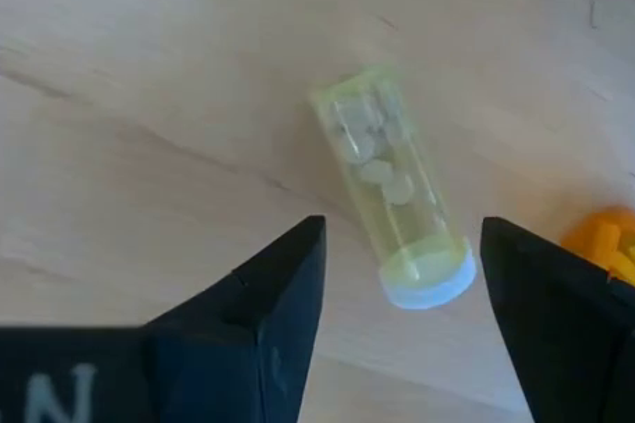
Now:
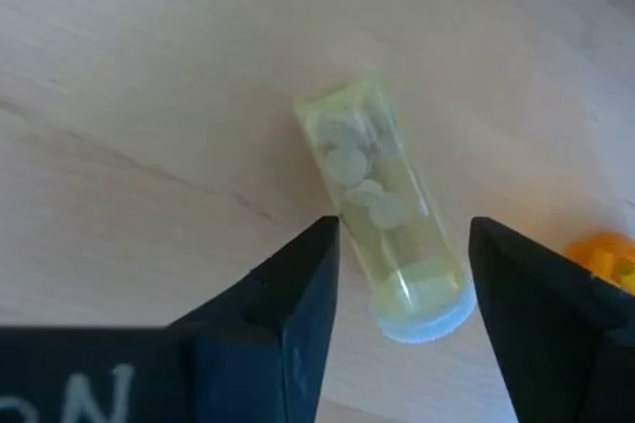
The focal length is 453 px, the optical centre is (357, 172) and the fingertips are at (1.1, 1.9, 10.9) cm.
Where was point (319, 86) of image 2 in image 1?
[334, 72]
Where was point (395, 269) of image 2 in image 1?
[402, 246]
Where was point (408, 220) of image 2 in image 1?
[415, 199]
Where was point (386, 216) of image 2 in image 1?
[395, 193]
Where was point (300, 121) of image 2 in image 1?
[313, 106]
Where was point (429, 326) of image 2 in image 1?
[432, 292]
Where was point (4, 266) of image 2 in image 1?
[63, 236]
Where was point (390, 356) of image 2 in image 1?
[394, 318]
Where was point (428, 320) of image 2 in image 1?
[431, 287]
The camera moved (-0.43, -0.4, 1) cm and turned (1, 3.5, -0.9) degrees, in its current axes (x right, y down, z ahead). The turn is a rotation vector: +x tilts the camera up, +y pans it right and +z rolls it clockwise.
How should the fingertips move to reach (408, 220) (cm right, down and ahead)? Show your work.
Match in image 1: (415, 199)
Lens distortion: small
With the camera's turn undone = (415, 199) rotated by (-1, -3.5, 0.9) degrees = (387, 207)
Disparity in x = 387 − 408 = -21 px
Pixels from centre = 387 − 357 = 30 px
Depth = (focal length × move right − pixels from centre × move ahead) ÷ disparity = (453 × (-0.43) − 30 × 1) ÷ (-21) = (-194.79 − 30) ÷ (-21) = -224.79 ÷ (-21) = 10.7 cm
Right of the camera = (x − centre x) × depth ÷ focal length = (408 − 357) × 10.7 ÷ 453 = 1.2 cm
Down from the camera = (y − centre y) × depth ÷ focal length = (220 − 172) × 10.7 ÷ 453 = 1.1 cm
Offset = (right, down, depth) − fingertips = (1.2, 1.1, 10.7) − (1.1, 1.9, 10.9) = (0.1, -0.8, -0.2) cm
If I closed now, would that point be between the fingertips? yes
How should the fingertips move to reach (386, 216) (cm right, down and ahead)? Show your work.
Match in image 1: (395, 193)
Lens distortion: small
With the camera's turn undone = (395, 193) rotated by (-1, -3.5, 0.9) degrees = (367, 201)
Disparity in x = 367 − 386 = -19 px
Pixels from centre = 367 − 357 = 10 px
Depth = (focal length × move right − pixels from centre × move ahead) ÷ disparity = (453 × (-0.43) − 10 × 1) ÷ (-19) = (-194.79 − 10) ÷ (-19) = -204.79 ÷ (-19) = 10.8 cm
Right of the camera = (x − centre x) × depth ÷ focal length = (386 − 357) × 10.8 ÷ 453 = 0.7 cm
Down from the camera = (y − centre y) × depth ÷ focal length = (216 − 172) × 10.8 ÷ 453 = 1.0 cm
Offset = (right, down, depth) − fingertips = (0.7, 1.0, 10.8) − (1.1, 1.9, 10.9) = (-0.4, -0.9, -0.1) cm
If I closed now, would that point be between the fingertips? yes
